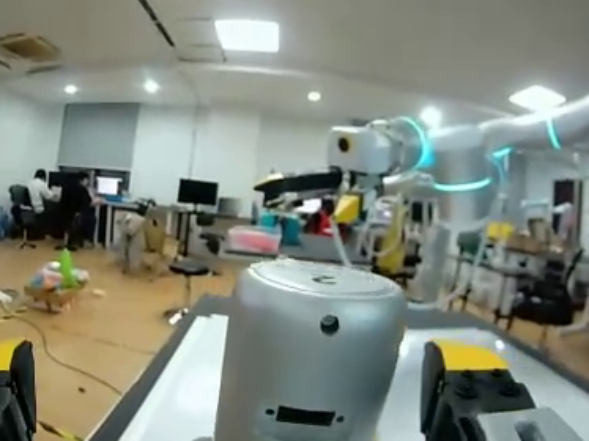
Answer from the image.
**Question:** Which of these is closer to the viewer: the surface at (166, 30) or the surface at (85, 402)? Format: JSON
**Answer:** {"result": "surface at (85, 402)"}

**Question:** the surface at (148, 93) or the surface at (306, 361) nearer to camera
Format: JSON
**Answer:** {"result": "surface at (306, 361)"}

**Question:** Along the optical axis, what's the offset from the surface at (353, 282) to the surface at (88, 249) in millimeters? Format: JSON
**Answer:** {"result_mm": 4083}

**Question:** Distance of the surface at (128, 424) from the lens in millimeters? Format: JSON
**Answer:** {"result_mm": 241}

